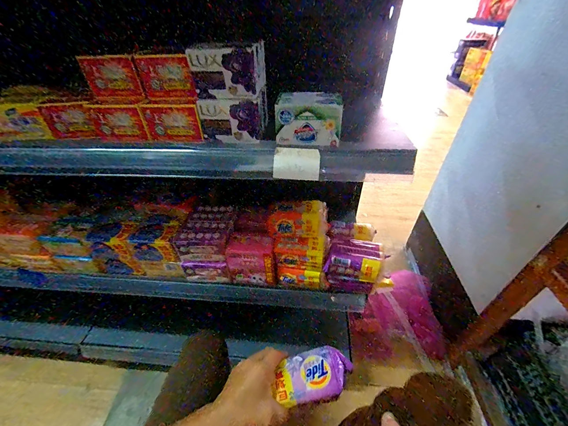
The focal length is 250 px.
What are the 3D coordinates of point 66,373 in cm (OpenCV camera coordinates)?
(-74.7, 55.2, 87.5)

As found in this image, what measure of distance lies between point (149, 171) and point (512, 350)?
1100 millimetres

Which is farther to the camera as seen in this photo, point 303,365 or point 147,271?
point 147,271

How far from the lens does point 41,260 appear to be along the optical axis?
2.111ft

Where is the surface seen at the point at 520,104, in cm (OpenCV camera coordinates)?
(62.0, -28.6, 66.8)

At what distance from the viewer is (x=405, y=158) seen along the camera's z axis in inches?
14.71

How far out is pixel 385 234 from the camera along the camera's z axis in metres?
1.558

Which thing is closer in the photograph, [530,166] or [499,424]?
[530,166]

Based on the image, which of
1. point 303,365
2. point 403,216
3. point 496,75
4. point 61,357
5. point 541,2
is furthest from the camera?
point 403,216

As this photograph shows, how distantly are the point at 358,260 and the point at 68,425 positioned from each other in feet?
3.584

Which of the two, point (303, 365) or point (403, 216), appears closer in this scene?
point (303, 365)

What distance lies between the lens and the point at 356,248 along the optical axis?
54.4 centimetres

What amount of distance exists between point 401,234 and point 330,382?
1321 millimetres

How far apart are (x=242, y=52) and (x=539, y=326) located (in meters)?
1.002

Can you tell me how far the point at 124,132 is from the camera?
42.0 cm

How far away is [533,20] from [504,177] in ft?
1.246

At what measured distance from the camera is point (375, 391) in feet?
2.969

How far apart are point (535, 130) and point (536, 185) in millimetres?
140

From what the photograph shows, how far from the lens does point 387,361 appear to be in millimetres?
936

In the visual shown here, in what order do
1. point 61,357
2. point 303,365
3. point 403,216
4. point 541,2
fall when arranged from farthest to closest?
point 403,216 > point 61,357 > point 541,2 > point 303,365

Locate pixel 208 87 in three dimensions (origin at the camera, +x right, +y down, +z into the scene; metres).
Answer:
(-0.106, -0.176, 0.358)

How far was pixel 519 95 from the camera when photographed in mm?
671

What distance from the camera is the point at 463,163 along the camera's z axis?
0.896 meters
